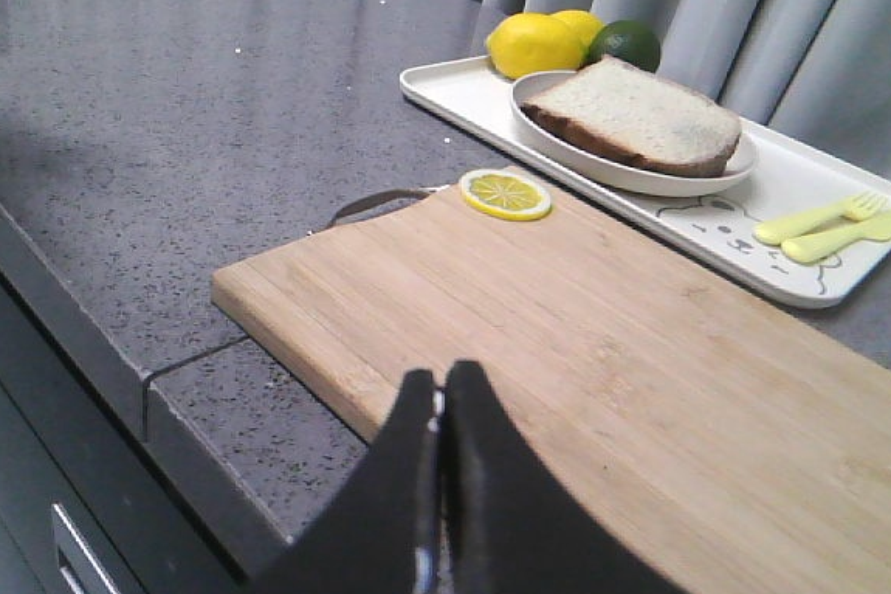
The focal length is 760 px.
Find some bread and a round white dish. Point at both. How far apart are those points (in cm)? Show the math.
Bread: pixel (612, 109), depth ≈ 56.7 cm
Round white dish: pixel (598, 169), depth ≈ 53.0 cm
Difference in the image plane ≈ 5.0 cm
Depth difference = 56.7 - 53.0 = 3.7 cm
Straight-line distance = sqrt(difference in the image plane^2 + depth difference^2) = sqrt(5.0^2 + 3.7^2) = 6.2 cm
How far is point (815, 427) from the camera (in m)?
0.344
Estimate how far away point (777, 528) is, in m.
0.287
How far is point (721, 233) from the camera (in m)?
0.525
